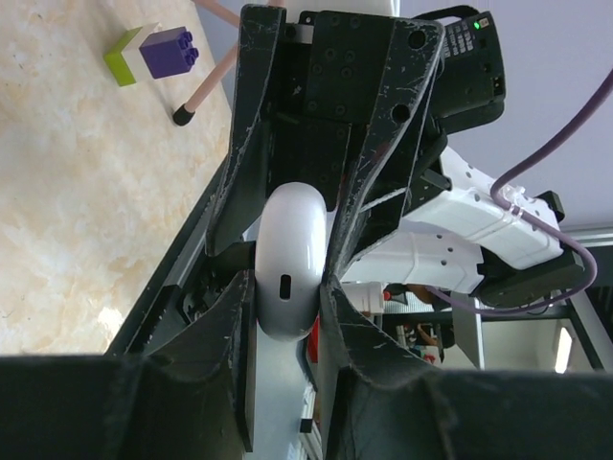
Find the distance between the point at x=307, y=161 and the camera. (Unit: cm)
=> Its depth is about 22.3 cm.
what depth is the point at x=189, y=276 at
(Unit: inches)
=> Roughly 19.3 in.
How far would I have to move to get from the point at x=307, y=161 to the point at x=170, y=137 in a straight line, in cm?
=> I get 32.2 cm.
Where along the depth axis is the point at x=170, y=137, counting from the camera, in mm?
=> Looks like 489 mm.
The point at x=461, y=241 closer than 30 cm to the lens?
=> No
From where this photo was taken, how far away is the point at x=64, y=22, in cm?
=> It's about 34.2 cm away.
